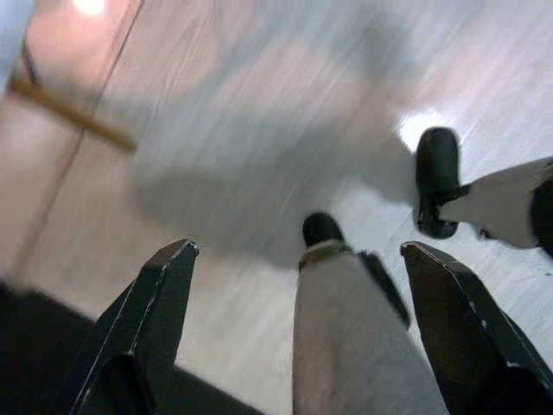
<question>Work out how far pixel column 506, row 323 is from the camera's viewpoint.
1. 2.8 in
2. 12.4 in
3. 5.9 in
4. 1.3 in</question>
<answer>1</answer>
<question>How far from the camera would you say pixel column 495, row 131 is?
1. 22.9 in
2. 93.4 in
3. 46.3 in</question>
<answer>1</answer>
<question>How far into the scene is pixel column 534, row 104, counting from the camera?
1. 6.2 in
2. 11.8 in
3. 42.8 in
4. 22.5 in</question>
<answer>4</answer>
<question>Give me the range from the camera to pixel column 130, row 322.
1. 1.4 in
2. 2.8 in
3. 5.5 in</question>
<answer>2</answer>
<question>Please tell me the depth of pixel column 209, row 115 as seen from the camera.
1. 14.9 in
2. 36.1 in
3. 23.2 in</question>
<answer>3</answer>
